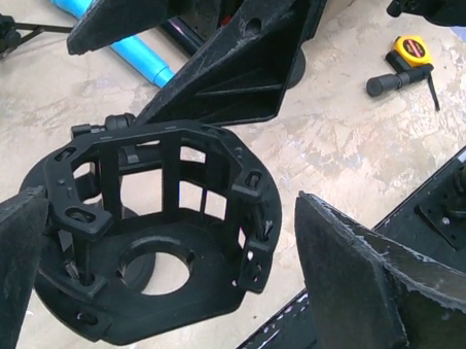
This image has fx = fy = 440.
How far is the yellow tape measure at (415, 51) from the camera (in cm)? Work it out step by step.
Physical span: about 6.3 cm
Opposite edges: (400, 36), (427, 63)
Span in pixels = sqrt((427 - 400)^2 + (63 - 36)^2) = 38 px
Depth = focal length * physical span / span in pixels = 440 * 6.3 / 38 = 72.9 cm
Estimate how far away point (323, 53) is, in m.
0.690
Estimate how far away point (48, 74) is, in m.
0.560
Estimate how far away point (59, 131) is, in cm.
52.2
